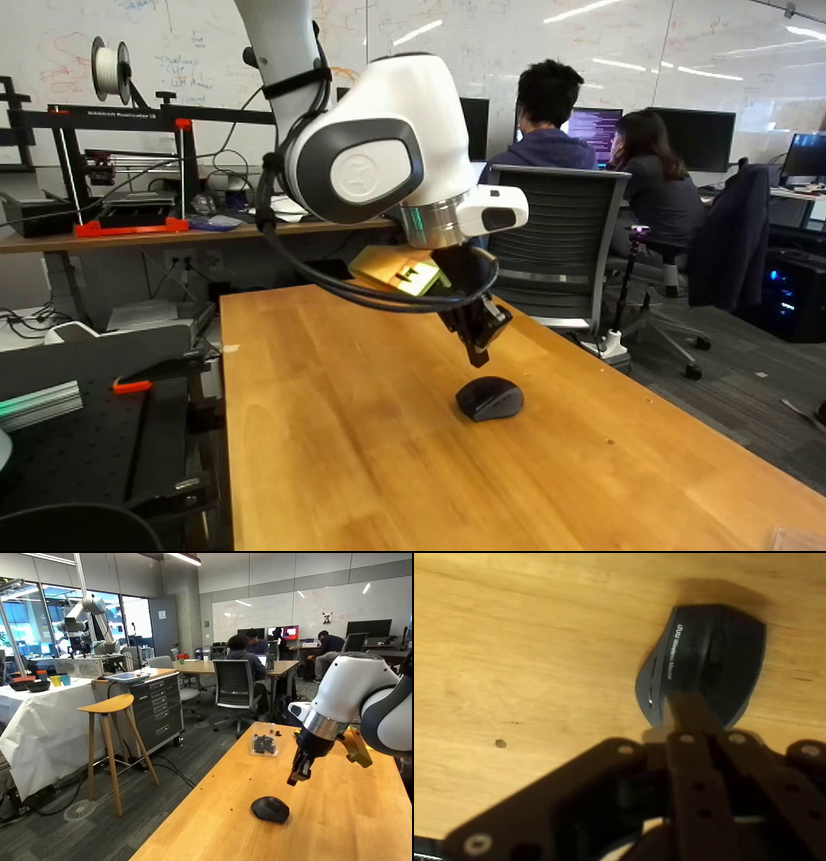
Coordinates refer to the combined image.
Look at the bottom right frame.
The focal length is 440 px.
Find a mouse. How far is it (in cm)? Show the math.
Location: (740, 656)
Edges: (651, 650), (753, 690)
Size in pixels = √((753 - 651)² + (690 - 650)²) = 110 px
True size ≈ 5.8 cm
Depth = focal length × true size / size in pixels = 440 × 5.8 / 110 = 23.2 cm
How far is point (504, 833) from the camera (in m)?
0.09
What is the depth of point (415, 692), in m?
0.31
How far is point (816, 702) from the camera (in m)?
0.28
